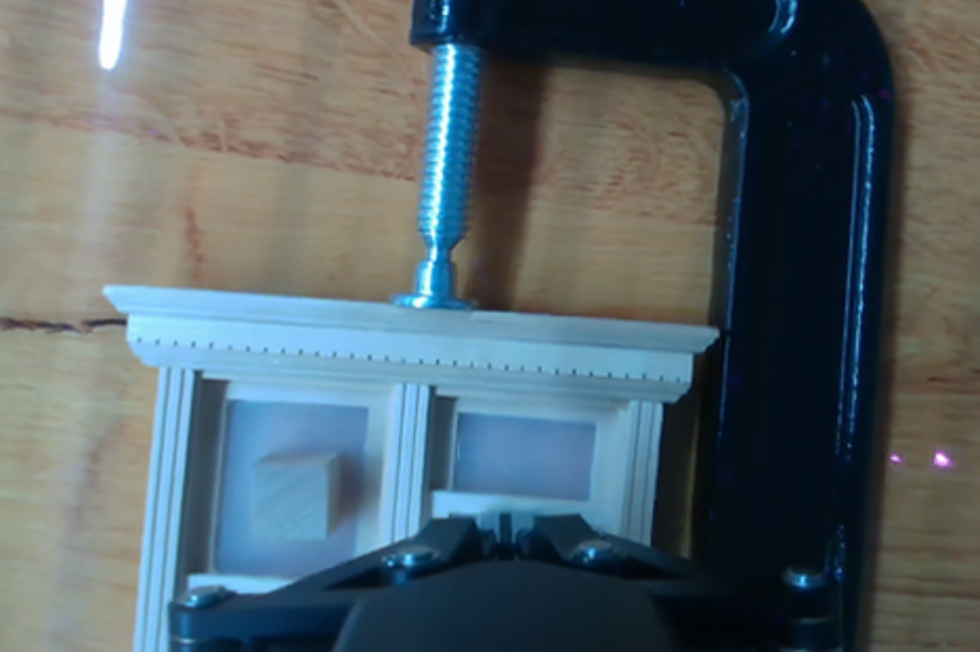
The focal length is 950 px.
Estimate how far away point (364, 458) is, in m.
0.27
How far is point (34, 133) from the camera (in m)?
0.27
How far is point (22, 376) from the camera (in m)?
0.27
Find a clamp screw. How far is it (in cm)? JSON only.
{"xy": [450, 170], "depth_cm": 25.0}
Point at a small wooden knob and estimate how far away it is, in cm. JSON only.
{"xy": [296, 491], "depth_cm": 25.0}
